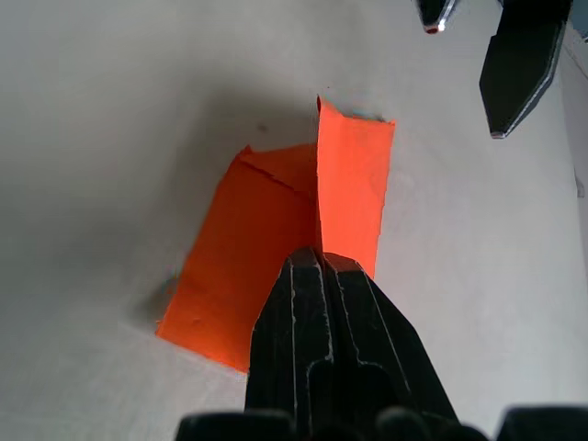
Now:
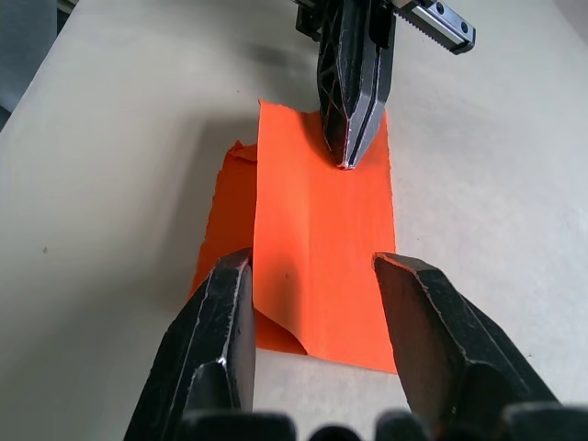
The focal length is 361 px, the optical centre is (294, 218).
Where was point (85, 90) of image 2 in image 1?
out of view
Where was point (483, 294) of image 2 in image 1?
hidden
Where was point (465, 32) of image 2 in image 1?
moved
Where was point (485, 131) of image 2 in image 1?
[438, 186]
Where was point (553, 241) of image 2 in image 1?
[449, 314]
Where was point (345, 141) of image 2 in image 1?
moved
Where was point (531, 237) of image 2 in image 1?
[430, 303]
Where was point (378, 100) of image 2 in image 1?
moved
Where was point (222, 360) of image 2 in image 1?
on the gripper
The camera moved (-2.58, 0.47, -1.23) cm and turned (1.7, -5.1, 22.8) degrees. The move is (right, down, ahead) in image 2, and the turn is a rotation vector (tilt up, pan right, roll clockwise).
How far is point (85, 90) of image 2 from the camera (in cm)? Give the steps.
Same point in image 1: out of view, so can't triangulate
Depth ≈ 13.2 cm
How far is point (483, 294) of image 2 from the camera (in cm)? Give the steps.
Same point in image 1: hidden, so can't triangulate
Depth ≈ 14.7 cm
